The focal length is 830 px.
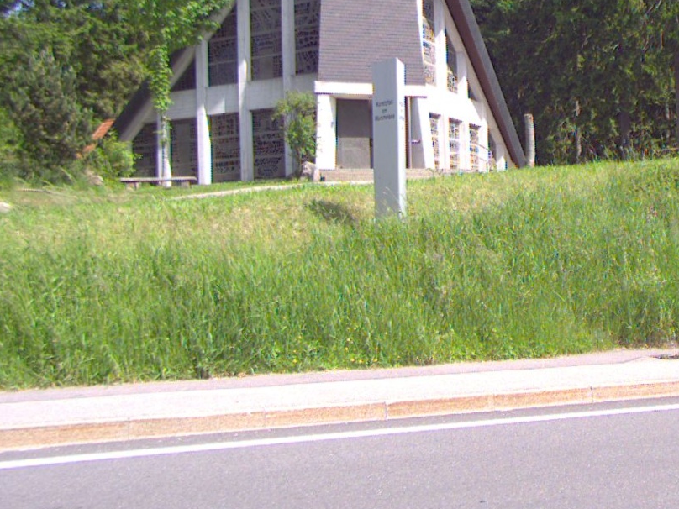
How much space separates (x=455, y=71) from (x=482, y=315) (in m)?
25.8

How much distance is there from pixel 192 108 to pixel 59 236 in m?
23.4

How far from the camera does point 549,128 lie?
47336 millimetres

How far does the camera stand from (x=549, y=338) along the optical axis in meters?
10.3

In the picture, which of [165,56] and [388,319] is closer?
[388,319]

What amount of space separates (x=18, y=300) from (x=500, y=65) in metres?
49.2

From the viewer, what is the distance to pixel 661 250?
469 inches

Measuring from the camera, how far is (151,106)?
33711 millimetres

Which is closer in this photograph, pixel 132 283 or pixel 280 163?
pixel 132 283

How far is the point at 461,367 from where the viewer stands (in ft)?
29.2

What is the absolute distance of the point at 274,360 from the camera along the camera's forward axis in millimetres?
9389

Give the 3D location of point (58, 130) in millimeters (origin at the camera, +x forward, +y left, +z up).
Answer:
(22411, 7022, 3056)

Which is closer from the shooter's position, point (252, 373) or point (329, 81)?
point (252, 373)

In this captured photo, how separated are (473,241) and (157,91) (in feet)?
61.5

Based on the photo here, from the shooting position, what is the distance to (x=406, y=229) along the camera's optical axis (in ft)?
37.9

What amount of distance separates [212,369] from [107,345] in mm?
1067

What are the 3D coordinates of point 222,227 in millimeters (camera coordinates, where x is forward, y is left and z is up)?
(10510, 1401, 328)

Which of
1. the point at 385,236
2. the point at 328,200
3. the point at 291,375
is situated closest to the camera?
the point at 291,375

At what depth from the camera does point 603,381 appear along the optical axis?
753cm

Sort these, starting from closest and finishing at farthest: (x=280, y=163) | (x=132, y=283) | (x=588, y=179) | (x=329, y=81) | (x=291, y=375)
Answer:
(x=291, y=375) → (x=132, y=283) → (x=588, y=179) → (x=329, y=81) → (x=280, y=163)

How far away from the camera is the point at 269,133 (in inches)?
1219

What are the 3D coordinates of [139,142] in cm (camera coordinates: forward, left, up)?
(3427, 774, 428)

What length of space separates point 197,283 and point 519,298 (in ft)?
13.2
